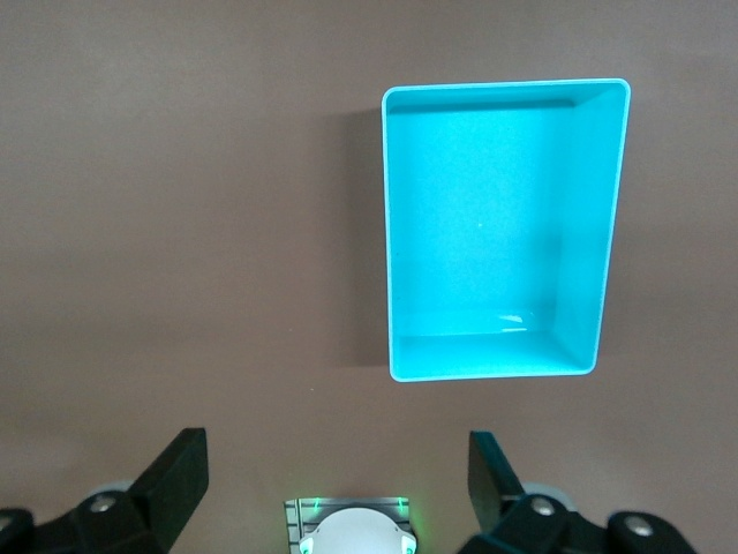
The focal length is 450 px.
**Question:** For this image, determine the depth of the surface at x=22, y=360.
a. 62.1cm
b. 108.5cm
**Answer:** a

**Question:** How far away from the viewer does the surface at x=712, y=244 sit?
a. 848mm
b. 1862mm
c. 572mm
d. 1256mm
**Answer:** c

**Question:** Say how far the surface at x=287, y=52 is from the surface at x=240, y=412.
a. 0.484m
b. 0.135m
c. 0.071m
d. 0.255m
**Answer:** a

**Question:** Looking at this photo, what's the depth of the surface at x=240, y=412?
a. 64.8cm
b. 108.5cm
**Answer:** a

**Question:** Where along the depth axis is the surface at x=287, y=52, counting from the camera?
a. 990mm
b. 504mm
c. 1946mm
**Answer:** b

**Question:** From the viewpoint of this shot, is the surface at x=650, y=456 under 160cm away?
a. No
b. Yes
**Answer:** b

